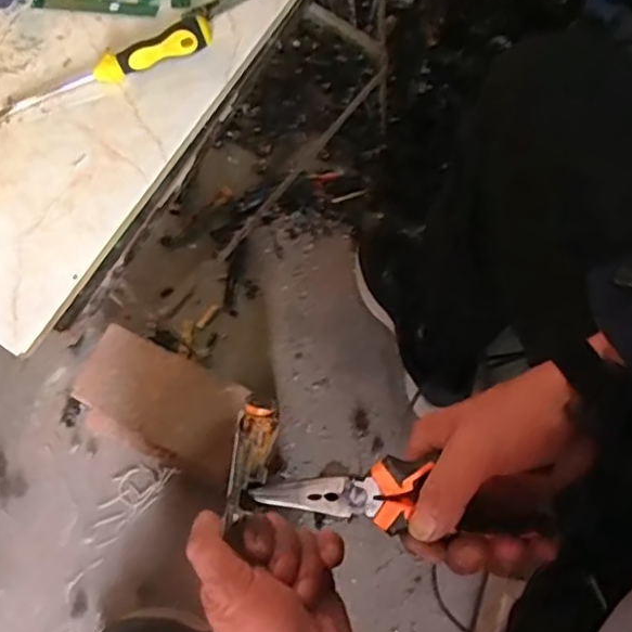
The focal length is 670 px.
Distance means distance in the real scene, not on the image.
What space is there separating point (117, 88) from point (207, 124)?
2.68 inches

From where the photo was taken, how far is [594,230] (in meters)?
0.387

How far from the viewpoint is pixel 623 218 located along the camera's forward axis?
0.382m

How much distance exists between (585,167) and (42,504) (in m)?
0.718

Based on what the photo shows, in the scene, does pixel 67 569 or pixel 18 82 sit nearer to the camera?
pixel 18 82

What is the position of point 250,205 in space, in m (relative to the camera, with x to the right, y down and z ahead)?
(-0.088, -0.149, 0.898)

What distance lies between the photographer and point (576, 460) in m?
0.350

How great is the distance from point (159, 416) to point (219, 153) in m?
0.383

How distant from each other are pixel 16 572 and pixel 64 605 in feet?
0.234

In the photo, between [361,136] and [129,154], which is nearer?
[129,154]

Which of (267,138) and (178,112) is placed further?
(267,138)

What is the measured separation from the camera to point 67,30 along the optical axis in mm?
481

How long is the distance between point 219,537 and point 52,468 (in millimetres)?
530

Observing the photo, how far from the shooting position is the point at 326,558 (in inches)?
14.58

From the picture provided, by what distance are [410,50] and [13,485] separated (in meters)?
0.745

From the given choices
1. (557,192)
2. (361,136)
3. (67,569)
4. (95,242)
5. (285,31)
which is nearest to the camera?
(557,192)

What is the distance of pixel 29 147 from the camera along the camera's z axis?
45.2 cm

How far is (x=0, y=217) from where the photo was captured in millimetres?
437

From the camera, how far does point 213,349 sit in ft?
2.797

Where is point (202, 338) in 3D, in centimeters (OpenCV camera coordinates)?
(-14.7, 2.9, 86.3)

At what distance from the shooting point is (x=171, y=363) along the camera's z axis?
0.760 metres

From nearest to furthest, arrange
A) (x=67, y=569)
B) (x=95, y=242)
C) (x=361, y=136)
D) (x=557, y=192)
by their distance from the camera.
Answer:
(x=557, y=192) < (x=95, y=242) < (x=67, y=569) < (x=361, y=136)

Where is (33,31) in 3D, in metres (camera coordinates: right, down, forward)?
(-0.207, -0.208, 0.485)
